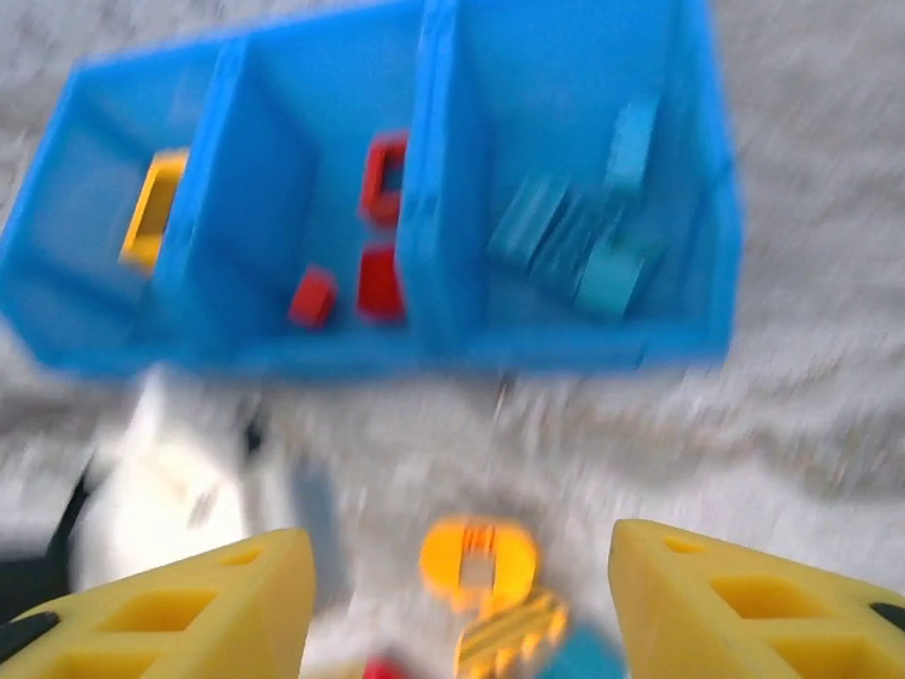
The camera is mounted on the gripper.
- In a pixel editor, which arrow, left or right, would you hold to drag a marker placed on the small red brick at pixel (316,293) over to the blue brick at pixel (523,229)?
a: left
b: right
- b: right
- If the small red brick at pixel (316,293) were shoved to the left across the picture, would it head toward the middle or the edge?
a: the edge
b: the middle
- a: the edge
